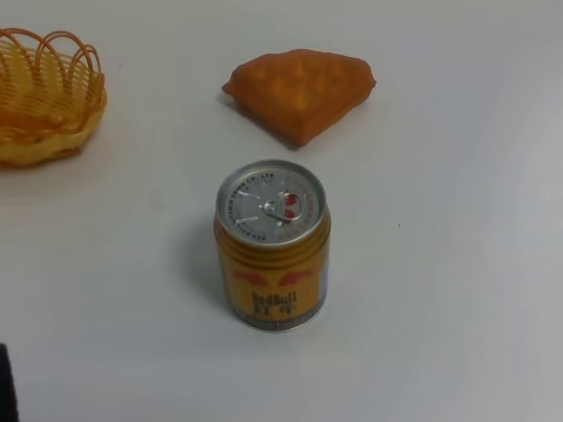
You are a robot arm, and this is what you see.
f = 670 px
Operator: Please work out how wide the gold drink can is.
Robot: 6.1 cm
Operator: How wide is the bakery, so I know how far to open the claw?
Robot: 8.0 cm
Operator: Next: the gold drink can or the basket, which is closer to the camera?
Robot: The gold drink can
Operator: Give me the direct distance from the basket @ (15, 133) to the gold drink can @ (272, 243).
Robot: 25.5 cm
Operator: What's the span of the gold drink can along its longest direction?
Robot: 10.2 cm
